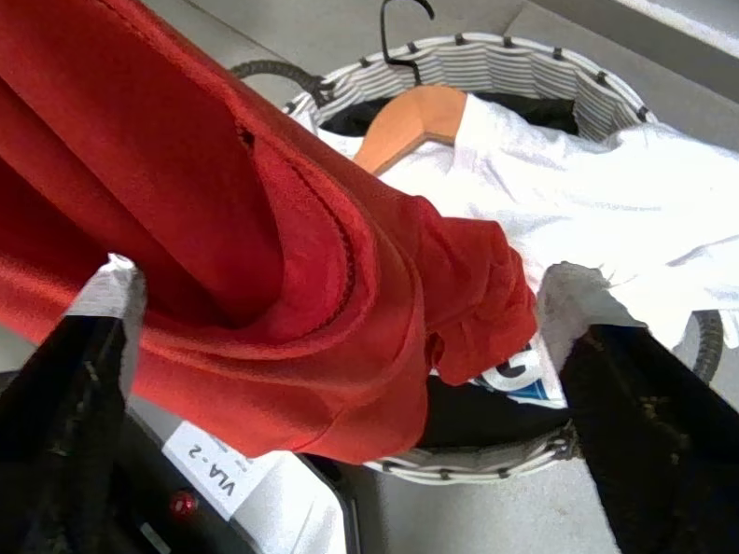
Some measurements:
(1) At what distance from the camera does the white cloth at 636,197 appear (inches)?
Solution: 16.9 inches
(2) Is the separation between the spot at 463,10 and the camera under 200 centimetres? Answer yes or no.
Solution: yes
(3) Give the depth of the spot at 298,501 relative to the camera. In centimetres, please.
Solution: 56.2 centimetres
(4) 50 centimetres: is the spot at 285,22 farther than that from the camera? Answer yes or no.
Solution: yes
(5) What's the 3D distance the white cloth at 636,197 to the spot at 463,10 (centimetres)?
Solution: 53.0 centimetres
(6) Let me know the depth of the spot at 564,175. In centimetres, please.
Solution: 45.0 centimetres
